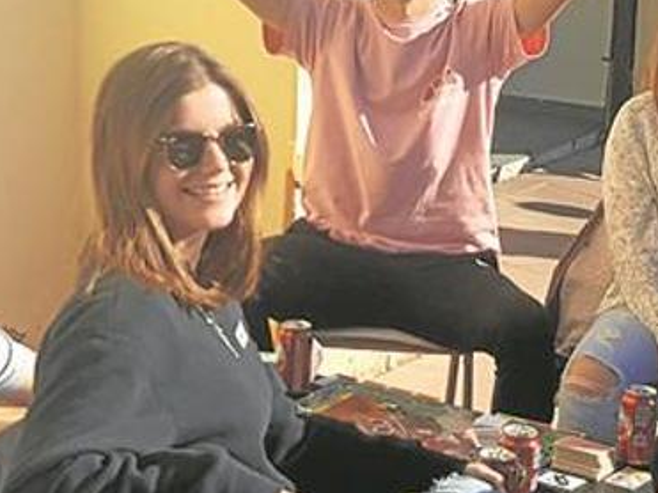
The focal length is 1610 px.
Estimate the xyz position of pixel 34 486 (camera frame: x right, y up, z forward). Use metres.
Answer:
(-0.36, -0.30, 2.03)

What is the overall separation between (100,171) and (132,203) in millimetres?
77

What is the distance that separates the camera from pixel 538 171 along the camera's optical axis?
7749 mm

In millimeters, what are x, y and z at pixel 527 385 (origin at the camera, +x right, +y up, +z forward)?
(461, -323, 3739)

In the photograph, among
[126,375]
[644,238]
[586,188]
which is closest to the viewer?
[126,375]

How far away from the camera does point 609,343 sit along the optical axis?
3447 millimetres

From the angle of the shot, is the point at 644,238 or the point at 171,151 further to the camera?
the point at 644,238

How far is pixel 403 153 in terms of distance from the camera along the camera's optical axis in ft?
12.5

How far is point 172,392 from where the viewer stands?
2189 mm

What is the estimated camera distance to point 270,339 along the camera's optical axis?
389 centimetres

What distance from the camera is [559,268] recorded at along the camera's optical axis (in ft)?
12.7

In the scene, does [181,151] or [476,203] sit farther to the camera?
[476,203]

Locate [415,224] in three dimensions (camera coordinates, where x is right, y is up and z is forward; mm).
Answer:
(207, 53, 3837)

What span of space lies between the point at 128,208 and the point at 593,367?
1.44 m

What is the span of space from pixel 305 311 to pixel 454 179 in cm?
47

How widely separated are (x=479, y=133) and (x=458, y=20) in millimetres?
277

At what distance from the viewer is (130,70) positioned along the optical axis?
7.67ft

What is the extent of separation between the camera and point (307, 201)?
397 cm

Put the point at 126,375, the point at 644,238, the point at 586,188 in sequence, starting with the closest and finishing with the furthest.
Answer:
the point at 126,375
the point at 644,238
the point at 586,188

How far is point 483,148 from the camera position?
3.87 m

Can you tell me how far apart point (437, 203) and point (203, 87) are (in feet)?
5.15

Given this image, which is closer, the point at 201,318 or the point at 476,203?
the point at 201,318

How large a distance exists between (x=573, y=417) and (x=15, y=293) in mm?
1891
